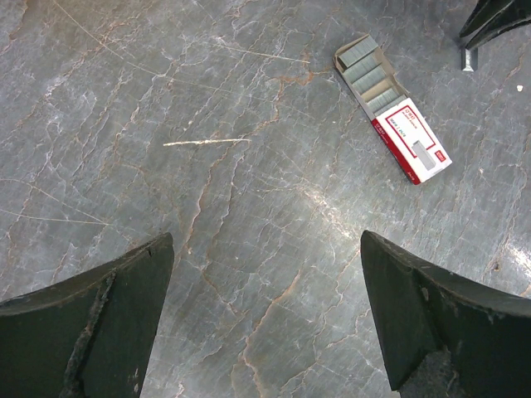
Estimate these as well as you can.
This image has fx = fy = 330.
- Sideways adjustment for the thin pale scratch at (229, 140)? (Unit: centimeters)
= left by 3.1
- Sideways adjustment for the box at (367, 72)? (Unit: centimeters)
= right by 9.1
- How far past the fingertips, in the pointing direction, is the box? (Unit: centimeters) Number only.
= 19.4
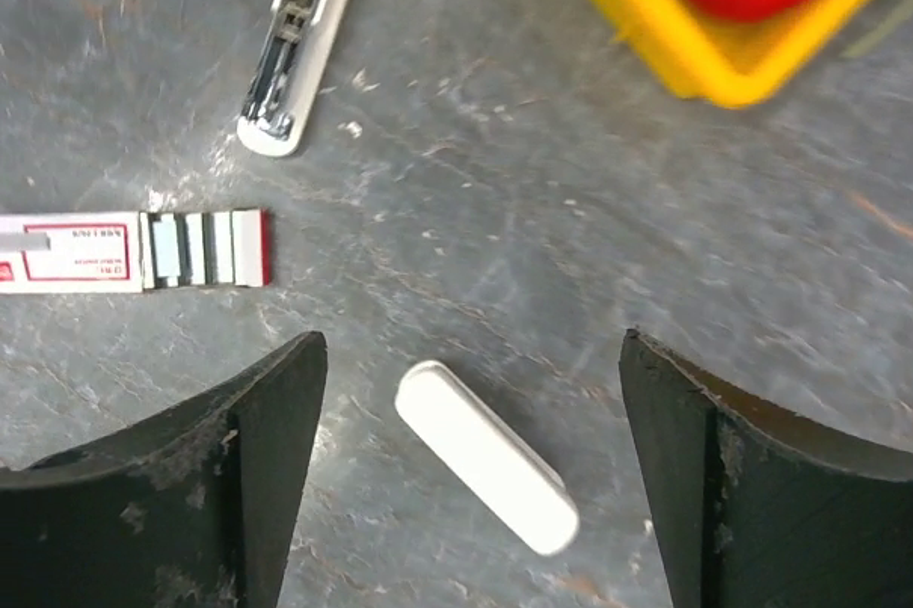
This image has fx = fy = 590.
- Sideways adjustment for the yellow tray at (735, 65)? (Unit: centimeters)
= right by 12.6
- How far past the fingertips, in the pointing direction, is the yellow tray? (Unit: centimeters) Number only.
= 17.1
